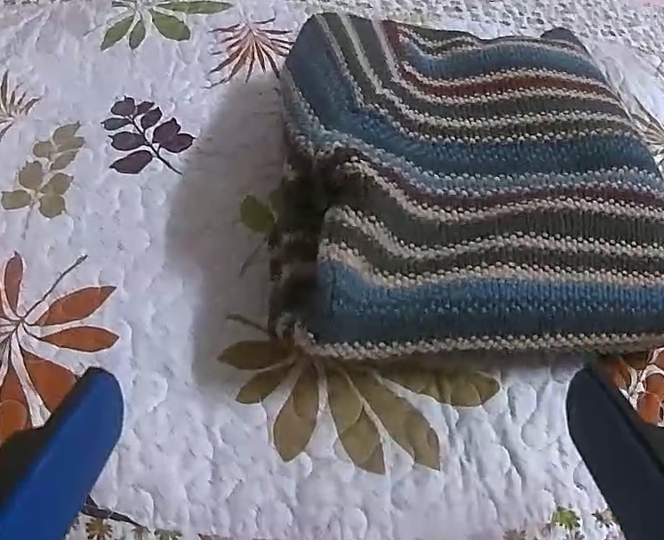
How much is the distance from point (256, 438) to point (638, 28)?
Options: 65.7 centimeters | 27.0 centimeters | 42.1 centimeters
65.7 centimeters
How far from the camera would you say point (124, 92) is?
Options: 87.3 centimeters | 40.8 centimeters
40.8 centimeters
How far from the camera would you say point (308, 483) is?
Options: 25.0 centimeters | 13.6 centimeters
25.0 centimeters
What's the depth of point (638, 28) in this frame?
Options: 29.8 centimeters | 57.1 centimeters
57.1 centimeters
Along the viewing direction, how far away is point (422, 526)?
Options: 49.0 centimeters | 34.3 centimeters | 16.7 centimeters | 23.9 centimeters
23.9 centimeters
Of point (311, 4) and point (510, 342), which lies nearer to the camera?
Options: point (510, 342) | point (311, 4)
point (510, 342)
